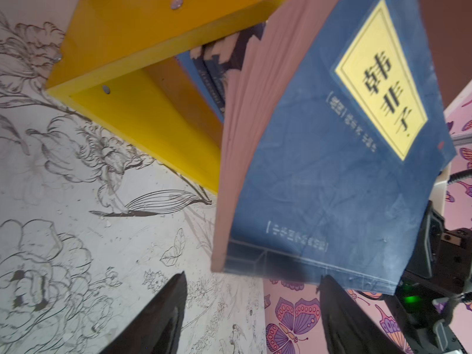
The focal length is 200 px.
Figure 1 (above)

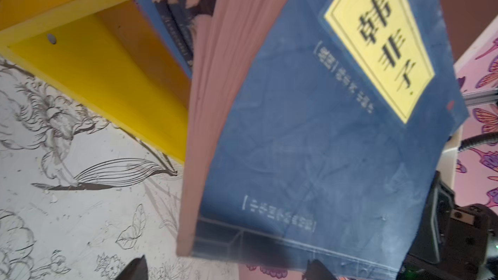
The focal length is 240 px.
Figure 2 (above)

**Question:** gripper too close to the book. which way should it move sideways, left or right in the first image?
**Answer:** Left

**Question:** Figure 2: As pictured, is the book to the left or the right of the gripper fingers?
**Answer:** Right

